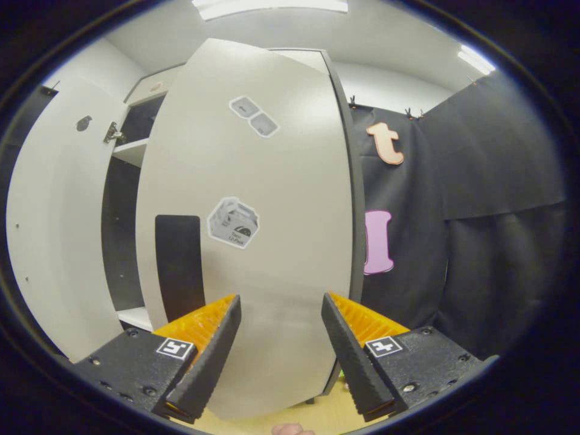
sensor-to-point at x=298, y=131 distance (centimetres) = 25
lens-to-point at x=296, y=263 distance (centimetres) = 23
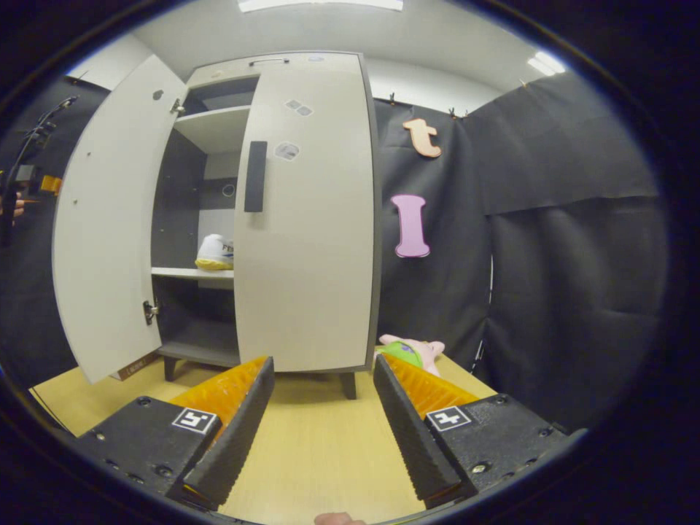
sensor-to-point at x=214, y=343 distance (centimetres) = 45
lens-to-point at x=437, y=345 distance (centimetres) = 71
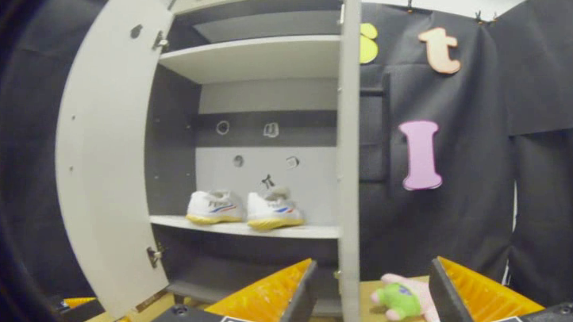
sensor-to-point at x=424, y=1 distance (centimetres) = 91
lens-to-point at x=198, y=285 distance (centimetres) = 58
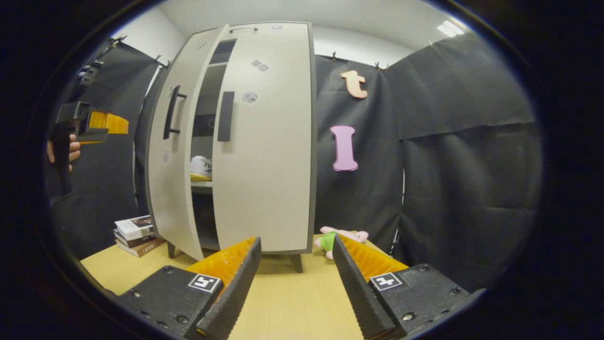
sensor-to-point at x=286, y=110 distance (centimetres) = 40
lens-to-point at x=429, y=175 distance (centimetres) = 79
